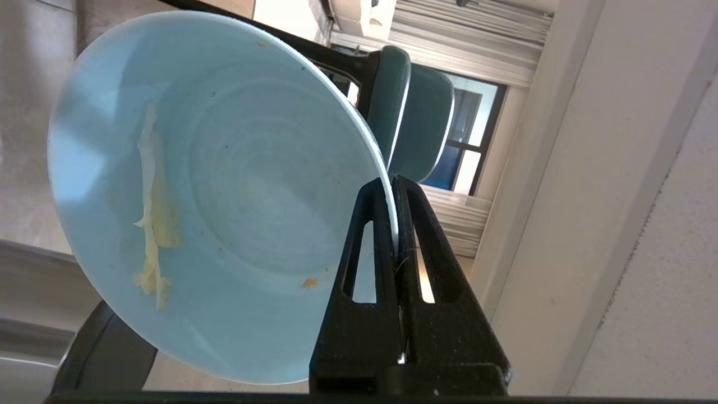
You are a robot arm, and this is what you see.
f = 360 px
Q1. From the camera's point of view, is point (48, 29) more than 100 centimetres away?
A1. No

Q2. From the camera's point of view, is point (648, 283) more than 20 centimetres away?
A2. Yes

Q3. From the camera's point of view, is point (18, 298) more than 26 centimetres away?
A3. Yes

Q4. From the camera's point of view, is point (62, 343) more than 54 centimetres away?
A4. No

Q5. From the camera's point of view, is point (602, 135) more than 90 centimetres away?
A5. No

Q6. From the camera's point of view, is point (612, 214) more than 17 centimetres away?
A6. Yes

